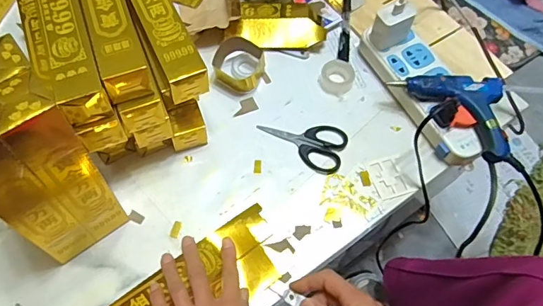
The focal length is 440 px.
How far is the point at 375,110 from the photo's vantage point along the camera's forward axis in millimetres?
581

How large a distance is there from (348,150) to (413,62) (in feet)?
0.47

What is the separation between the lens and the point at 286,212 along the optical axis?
1.704 feet

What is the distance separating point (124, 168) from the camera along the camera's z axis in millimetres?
529

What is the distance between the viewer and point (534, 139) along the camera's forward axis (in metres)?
0.99

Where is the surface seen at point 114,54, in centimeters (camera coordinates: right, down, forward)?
(-14.7, -9.2, 40.0)

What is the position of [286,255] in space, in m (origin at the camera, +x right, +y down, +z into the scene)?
(0.015, 0.110, 0.491)

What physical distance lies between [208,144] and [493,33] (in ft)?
2.65

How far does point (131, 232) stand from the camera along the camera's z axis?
1.649 feet

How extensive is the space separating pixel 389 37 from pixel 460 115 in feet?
0.44

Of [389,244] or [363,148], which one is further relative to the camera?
[389,244]

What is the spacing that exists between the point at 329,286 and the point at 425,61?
1.019ft

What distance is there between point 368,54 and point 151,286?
0.40 m

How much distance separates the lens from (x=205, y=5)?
2.107ft

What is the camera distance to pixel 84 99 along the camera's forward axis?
0.39 meters

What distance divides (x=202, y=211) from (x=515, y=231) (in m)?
0.38

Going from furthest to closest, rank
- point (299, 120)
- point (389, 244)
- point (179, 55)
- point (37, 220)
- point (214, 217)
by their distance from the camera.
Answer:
point (389, 244), point (299, 120), point (214, 217), point (179, 55), point (37, 220)

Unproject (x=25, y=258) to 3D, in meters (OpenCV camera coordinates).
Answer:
(-0.275, 0.117, 0.482)

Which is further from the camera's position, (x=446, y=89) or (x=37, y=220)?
(x=446, y=89)

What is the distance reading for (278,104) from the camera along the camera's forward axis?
1.900 ft

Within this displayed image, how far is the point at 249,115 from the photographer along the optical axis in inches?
22.45

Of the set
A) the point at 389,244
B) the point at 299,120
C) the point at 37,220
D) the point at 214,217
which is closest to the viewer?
the point at 37,220
